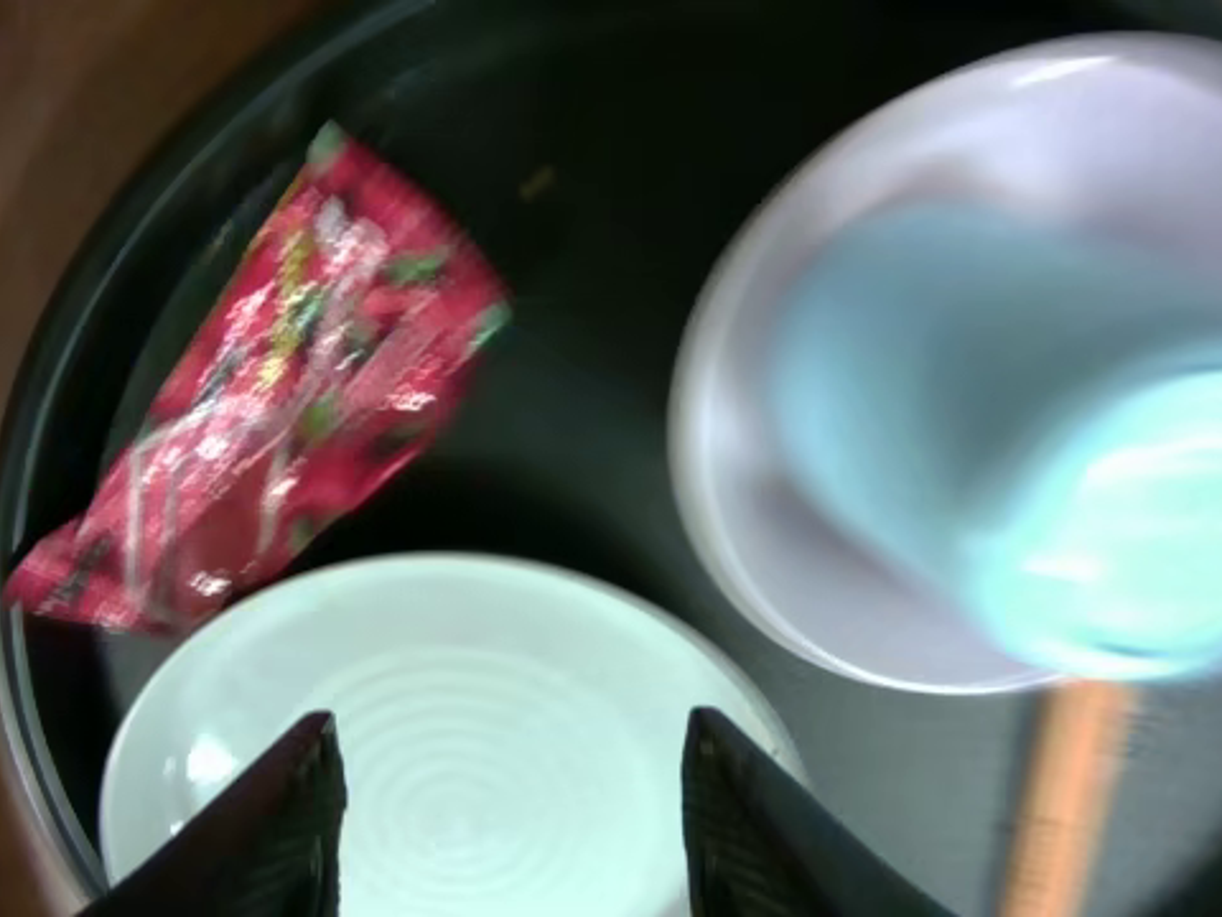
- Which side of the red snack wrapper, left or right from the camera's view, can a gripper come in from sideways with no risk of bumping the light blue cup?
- left
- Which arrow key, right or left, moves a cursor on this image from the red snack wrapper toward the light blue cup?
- right
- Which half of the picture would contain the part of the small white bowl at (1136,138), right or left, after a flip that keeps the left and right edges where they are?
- right
